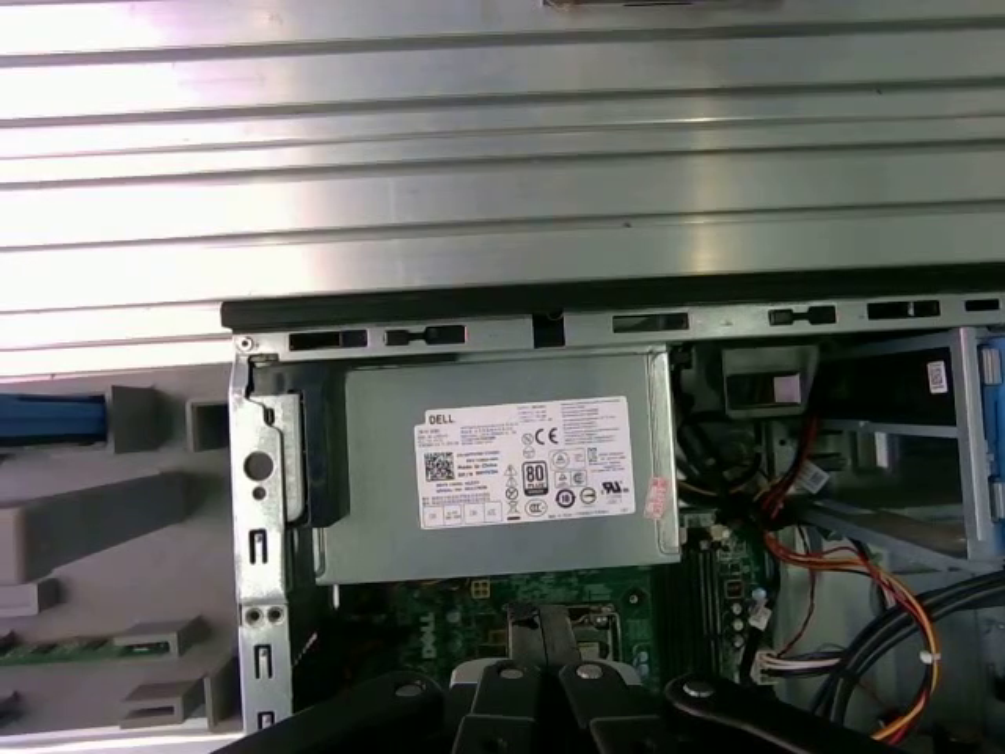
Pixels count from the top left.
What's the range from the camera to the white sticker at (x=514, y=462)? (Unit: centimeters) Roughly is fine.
The white sticker at (x=514, y=462) sits about 22cm away.
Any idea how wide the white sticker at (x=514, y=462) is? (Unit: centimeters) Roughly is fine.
I'd say 4cm.
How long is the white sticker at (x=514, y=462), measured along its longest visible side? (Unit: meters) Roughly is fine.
It comes to about 0.08m.
